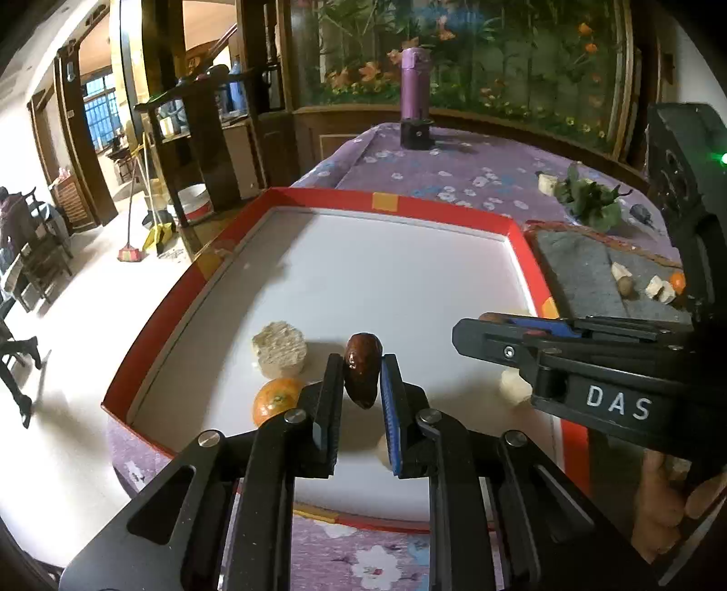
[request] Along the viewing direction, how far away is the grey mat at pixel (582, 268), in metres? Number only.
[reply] 0.227
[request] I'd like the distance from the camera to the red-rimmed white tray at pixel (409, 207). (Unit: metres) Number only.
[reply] 0.267
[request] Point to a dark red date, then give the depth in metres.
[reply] (362, 368), 0.113 metres
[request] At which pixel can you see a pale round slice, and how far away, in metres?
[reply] (278, 348), 0.145 metres
